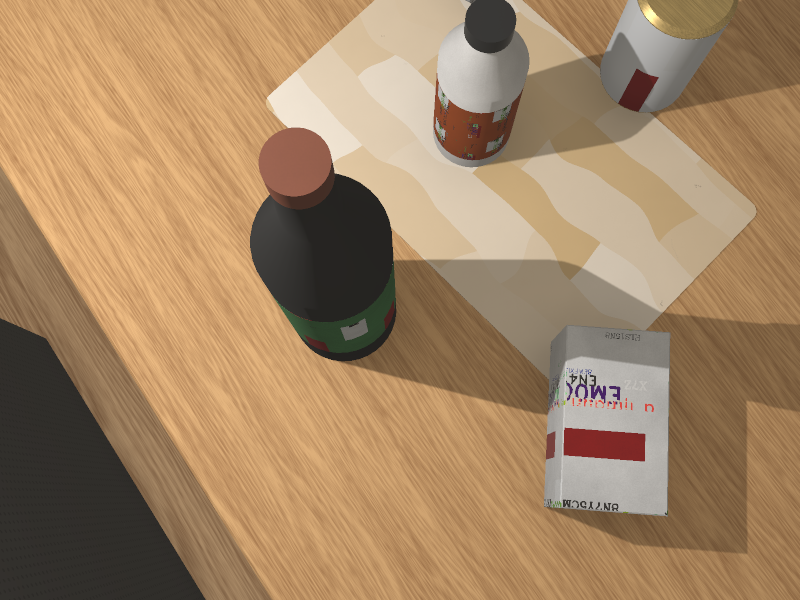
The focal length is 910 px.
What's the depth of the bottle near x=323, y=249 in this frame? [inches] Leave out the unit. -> 17.2
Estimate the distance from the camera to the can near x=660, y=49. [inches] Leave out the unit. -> 23.6
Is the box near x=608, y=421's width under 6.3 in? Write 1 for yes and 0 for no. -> 1
